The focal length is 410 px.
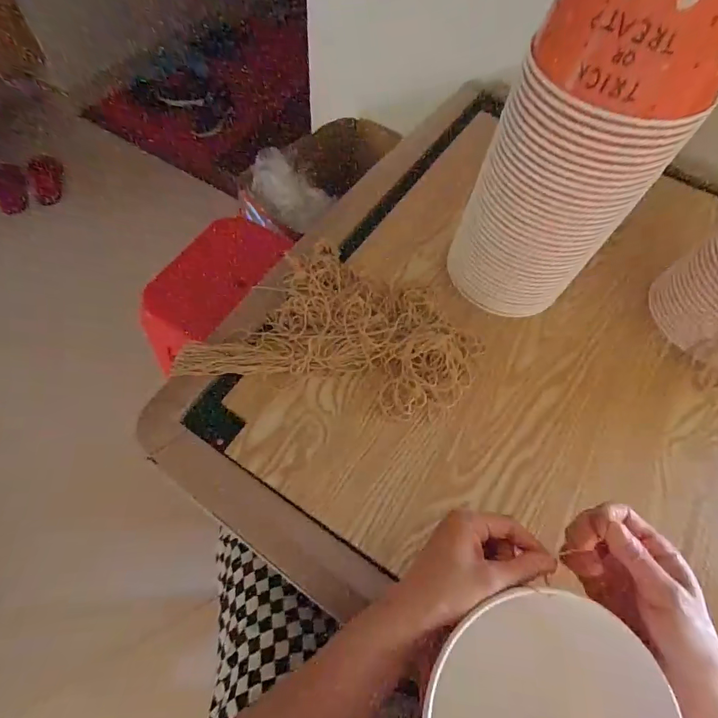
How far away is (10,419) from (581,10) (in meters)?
0.516

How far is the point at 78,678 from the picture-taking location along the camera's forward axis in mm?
440

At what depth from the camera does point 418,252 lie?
0.602m

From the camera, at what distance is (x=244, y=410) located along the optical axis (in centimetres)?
47.6

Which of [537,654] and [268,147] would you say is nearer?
[537,654]

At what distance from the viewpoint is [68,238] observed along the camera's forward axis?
507 mm

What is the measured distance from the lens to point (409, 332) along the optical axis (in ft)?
1.639

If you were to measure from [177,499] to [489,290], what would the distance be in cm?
50.0

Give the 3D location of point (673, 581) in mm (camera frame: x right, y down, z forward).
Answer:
(209, 148, 275)

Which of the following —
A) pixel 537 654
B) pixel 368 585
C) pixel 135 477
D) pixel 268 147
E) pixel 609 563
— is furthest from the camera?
pixel 268 147

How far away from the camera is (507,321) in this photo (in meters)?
0.547

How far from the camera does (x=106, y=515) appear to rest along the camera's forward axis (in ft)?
1.491

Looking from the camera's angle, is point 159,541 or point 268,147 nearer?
point 159,541

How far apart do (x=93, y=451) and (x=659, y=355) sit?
0.679m

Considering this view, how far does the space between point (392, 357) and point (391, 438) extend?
95 mm

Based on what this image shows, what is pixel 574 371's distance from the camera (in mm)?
527

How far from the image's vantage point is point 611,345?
0.547 metres

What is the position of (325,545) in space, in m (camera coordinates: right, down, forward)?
(-0.033, 0.188, 0.417)

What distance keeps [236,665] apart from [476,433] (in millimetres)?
393

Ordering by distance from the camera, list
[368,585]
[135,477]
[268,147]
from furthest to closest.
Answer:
[268,147] → [135,477] → [368,585]

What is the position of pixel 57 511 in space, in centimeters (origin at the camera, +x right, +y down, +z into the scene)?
(-27.9, 14.2, 38.4)

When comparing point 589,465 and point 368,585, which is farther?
point 589,465

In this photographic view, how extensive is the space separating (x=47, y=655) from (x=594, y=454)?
606 millimetres
